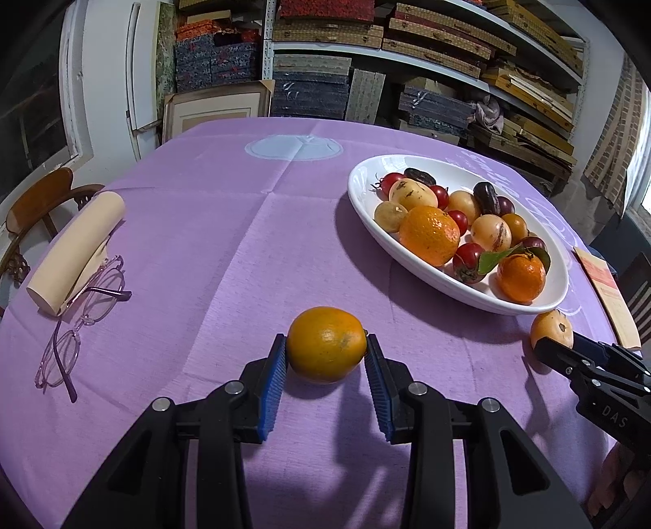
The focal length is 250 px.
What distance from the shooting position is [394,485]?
3.56 inches

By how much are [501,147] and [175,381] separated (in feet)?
4.978

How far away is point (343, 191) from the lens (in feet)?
0.911

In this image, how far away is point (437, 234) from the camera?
0.529 ft

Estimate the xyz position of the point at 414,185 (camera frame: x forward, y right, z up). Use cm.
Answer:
(20.0, 7.6, 8.1)

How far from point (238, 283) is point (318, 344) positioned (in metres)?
0.093

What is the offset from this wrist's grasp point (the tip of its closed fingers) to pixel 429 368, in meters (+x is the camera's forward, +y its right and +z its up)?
(0.009, 0.063, -0.021)

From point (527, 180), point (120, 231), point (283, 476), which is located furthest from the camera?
point (527, 180)

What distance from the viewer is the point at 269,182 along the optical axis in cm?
27.9

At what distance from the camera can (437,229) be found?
0.161m

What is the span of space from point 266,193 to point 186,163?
0.192 metres

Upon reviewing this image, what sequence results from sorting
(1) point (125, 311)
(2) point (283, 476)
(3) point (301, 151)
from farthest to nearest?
(3) point (301, 151) > (1) point (125, 311) > (2) point (283, 476)

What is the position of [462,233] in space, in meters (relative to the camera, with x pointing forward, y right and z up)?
(0.209, 0.127, 0.041)

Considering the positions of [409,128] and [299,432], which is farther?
[409,128]

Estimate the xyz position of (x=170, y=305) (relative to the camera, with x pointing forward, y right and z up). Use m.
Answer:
(0.151, -0.110, -0.020)

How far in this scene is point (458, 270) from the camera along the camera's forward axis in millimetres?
168

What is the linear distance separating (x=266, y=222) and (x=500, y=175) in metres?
0.574

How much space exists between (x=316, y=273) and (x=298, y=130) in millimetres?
417

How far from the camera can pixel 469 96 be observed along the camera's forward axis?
1.004m

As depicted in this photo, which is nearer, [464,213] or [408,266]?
[408,266]

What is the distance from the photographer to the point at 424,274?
5.95 inches

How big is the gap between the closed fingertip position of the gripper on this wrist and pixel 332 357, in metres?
0.028

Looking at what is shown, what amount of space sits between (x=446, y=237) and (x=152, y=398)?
21.8 centimetres

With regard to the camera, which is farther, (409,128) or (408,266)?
(409,128)

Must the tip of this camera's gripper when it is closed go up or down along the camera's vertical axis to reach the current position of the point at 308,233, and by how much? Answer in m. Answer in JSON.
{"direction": "up", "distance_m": 0.073}

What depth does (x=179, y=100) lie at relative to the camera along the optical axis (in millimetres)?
937

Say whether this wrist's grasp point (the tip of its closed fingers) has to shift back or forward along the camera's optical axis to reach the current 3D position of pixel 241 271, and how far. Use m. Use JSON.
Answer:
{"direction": "forward", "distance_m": 0.048}
